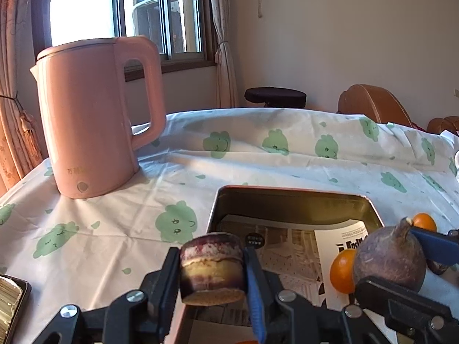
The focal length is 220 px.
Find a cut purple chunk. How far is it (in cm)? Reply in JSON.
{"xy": [211, 272], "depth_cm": 9.3}
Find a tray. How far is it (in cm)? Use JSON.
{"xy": [290, 200], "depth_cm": 20.1}
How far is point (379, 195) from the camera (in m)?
0.247
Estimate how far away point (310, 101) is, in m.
2.109
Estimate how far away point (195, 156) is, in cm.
34.0
